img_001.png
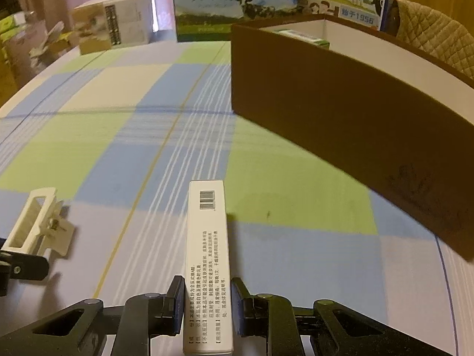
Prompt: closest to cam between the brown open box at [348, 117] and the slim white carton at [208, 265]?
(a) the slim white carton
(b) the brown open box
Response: a

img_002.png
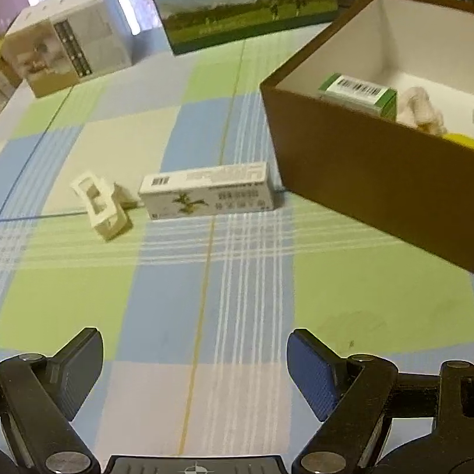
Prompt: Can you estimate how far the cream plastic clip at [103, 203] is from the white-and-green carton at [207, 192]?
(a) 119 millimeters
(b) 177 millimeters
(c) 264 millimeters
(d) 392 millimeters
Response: a

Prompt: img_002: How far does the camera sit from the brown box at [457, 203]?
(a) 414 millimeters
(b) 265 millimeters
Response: b

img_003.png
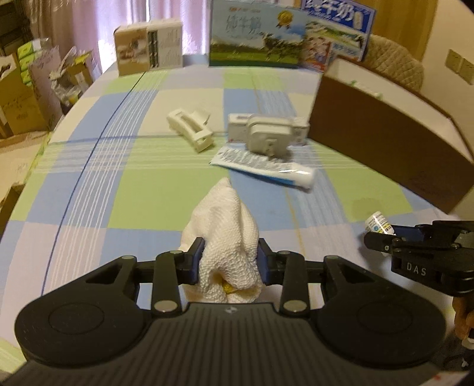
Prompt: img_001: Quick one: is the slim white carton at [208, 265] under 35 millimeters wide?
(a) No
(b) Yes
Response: b

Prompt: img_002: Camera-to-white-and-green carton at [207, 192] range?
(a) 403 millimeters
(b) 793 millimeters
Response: a

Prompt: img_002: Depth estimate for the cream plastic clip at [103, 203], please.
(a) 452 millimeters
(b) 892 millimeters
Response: a

